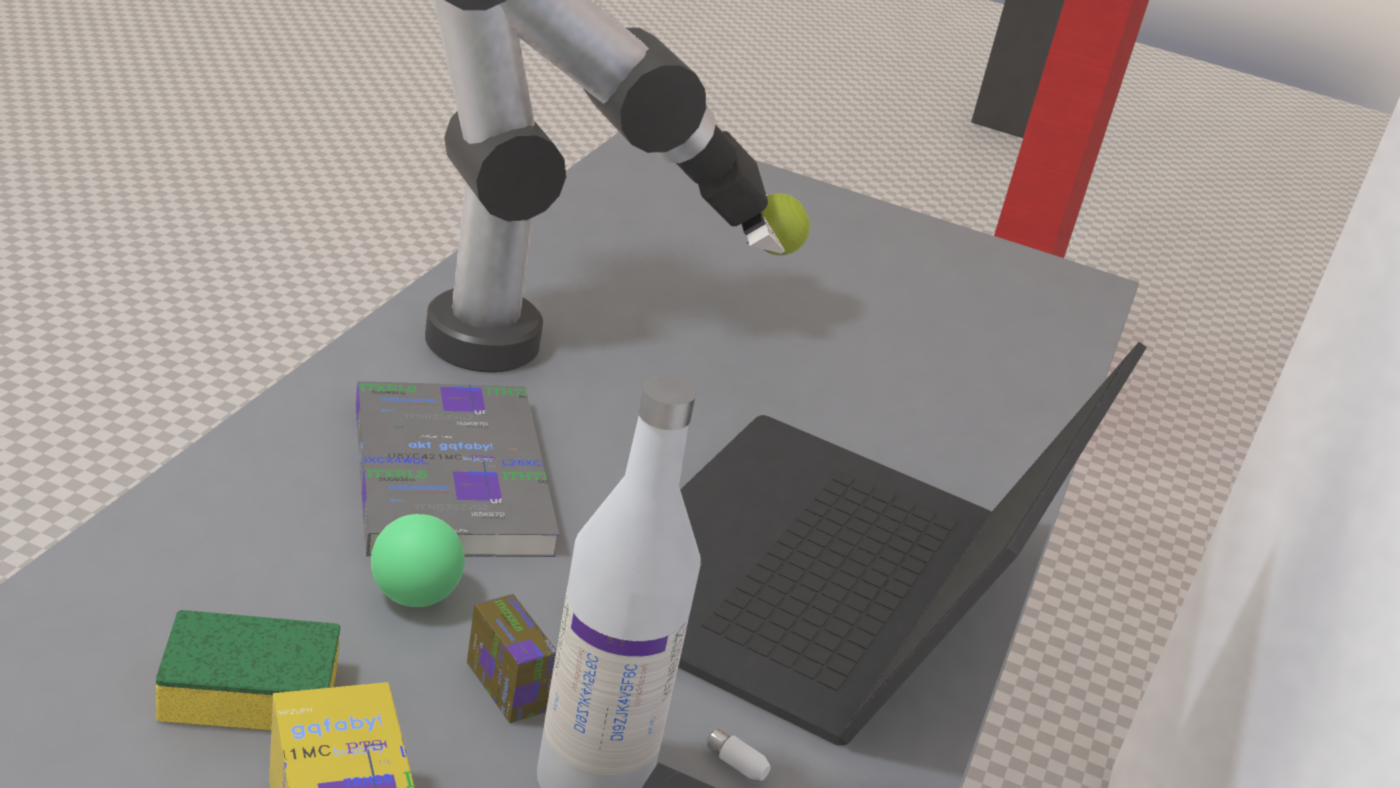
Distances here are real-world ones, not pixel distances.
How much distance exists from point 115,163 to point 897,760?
257.8cm

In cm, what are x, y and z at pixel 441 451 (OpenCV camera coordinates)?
(-20.9, 4.7, 128.1)

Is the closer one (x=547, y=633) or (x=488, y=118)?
(x=547, y=633)

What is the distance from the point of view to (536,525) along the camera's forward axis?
1219 mm

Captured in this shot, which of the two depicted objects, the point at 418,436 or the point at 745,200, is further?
the point at 745,200

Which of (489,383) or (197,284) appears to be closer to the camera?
(489,383)

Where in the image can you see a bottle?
(625, 611)

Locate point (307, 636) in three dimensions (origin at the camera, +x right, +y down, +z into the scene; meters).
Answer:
(-0.260, 0.161, 1.048)

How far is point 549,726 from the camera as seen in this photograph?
0.996 m

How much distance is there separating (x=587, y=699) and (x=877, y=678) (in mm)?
278

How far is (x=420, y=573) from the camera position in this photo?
1109 millimetres

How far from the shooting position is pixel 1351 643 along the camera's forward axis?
37.86 inches

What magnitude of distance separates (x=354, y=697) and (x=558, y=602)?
0.816ft

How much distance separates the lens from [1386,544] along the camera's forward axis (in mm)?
963

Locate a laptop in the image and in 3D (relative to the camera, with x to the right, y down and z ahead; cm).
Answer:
(846, 565), at (11.7, 13.7, 126.1)

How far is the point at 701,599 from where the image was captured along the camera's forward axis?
1194mm

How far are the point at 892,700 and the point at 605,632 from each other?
0.309m

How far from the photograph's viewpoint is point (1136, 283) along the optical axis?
6.082ft

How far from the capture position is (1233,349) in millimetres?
3371
